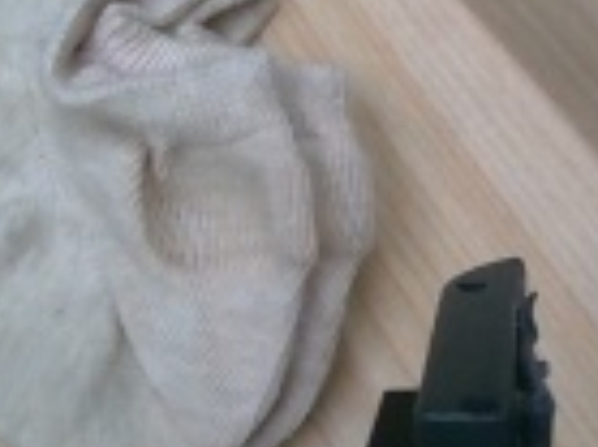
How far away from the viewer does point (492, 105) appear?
165mm

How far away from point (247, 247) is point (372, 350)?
0.027 m

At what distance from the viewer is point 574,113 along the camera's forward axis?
16.0cm

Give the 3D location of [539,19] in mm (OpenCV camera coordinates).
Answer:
(44, -38, 168)

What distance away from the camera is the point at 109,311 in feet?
0.568

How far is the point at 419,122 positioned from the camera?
0.169 meters

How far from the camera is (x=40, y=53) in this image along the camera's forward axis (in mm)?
191

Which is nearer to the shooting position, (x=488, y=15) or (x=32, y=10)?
(x=488, y=15)

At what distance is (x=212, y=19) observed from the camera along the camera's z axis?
0.184 m

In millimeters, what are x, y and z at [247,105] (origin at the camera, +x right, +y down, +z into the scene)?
(-7, -18, 151)

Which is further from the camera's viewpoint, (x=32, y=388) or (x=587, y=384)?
(x=32, y=388)

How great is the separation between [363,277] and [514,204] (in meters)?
0.029

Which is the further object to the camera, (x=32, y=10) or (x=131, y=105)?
(x=32, y=10)

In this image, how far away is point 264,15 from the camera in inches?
7.23

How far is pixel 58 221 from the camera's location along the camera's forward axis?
17.9 centimetres

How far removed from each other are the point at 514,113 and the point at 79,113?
0.071m

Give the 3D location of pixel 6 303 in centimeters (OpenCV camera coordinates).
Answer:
(-4.9, 1.4, 17.9)

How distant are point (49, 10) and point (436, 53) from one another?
0.075 m

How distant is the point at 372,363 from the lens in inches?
6.20

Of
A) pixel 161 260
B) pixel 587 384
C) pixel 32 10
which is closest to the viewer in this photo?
pixel 587 384

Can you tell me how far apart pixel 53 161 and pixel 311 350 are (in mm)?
57

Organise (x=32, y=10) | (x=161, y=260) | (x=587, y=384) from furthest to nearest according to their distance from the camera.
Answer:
(x=32, y=10) > (x=161, y=260) > (x=587, y=384)
